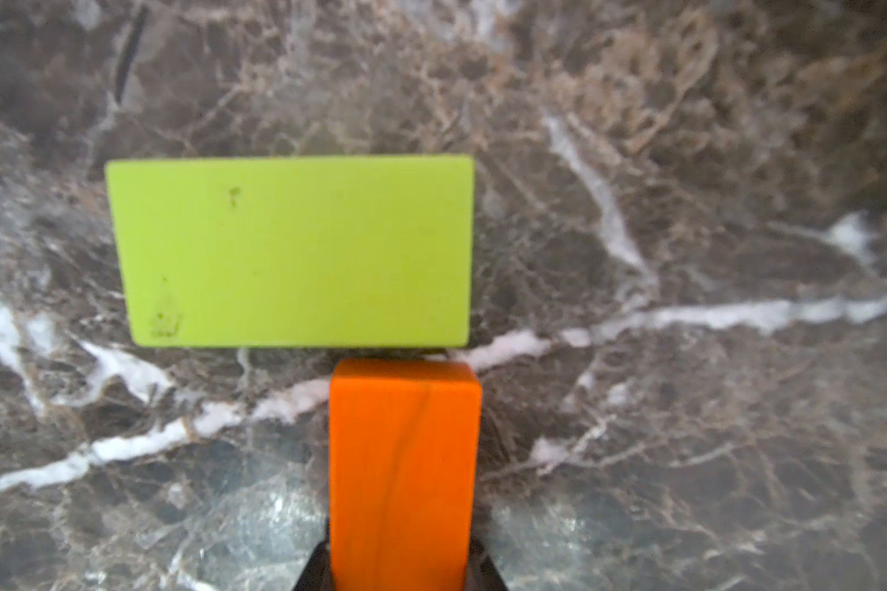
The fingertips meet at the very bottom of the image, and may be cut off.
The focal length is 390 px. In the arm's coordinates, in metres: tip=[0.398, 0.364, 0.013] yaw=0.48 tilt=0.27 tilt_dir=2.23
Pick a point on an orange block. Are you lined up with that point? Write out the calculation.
Orange block: at (404, 475)
Going straight down, the gripper lands at: (398, 563)
Gap right in the image ≈ 0.001 m
Gap up in the image ≈ 0.031 m
Image right, in the arm's axes = (cos(yaw), sin(yaw)) = (cos(0.48), sin(0.48)) = (0.887, 0.462)
Image up, in the arm's axes = (-sin(yaw), cos(yaw)) = (-0.462, 0.887)
Move = gap right × image right + gap up × image up = 0.001 × (0.887, 0.462) + 0.031 × (-0.462, 0.887) = (-0.013, 0.028) m
Target = tip + move = (0.398, 0.364) + (-0.013, 0.028) = (0.385, 0.392) m
Length of the move = √((-0.013)² + 0.028²) = 0.031 m
Lined up (within 0.02 m)? 0.031 ≥ 0.02, so no
